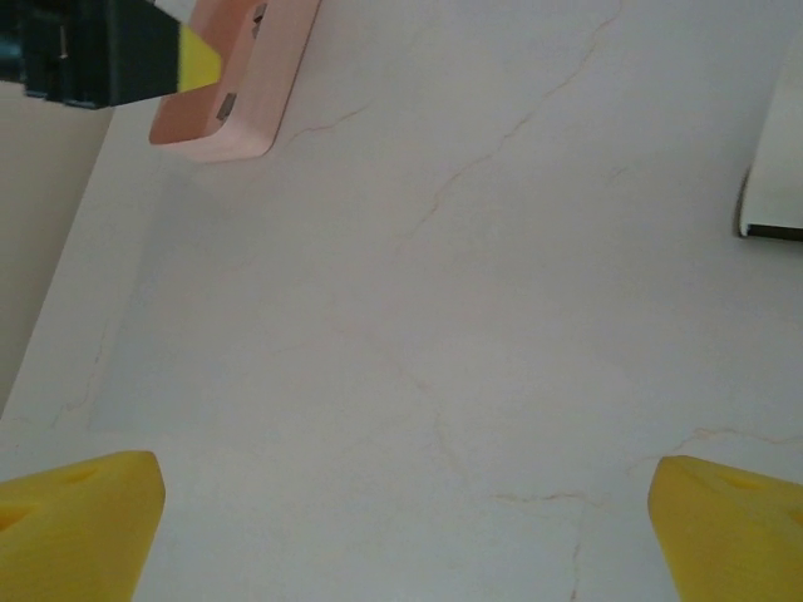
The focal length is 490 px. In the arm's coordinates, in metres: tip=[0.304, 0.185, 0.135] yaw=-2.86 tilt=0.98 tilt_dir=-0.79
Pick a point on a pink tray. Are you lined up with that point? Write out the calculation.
Pink tray: pixel (266, 36)
Spot straight below the gripper: (590, 480)
Gap right in the picture: about -0.191 m
Gap up in the picture: about 0.314 m
Picture right, in the arm's axes = (cos(yaw), sin(yaw)) = (cos(-2.86), sin(-2.86)) = (-0.961, -0.278)
Picture up, in the arm's axes = (-sin(yaw), cos(yaw)) = (0.278, -0.961)
Move = gap right * picture right + gap up * picture up = -0.191 * (-0.961, -0.278) + 0.314 * (0.278, -0.961) = (0.271, -0.249) m
Target = tip + move = (0.304, 0.185) + (0.271, -0.249) = (0.575, -0.064) m
Distance to move = sqrt(0.271^2 + (-0.249)^2) = 0.368 m
Lined up (within 0.02 m)? 0.368 >= 0.02, so no
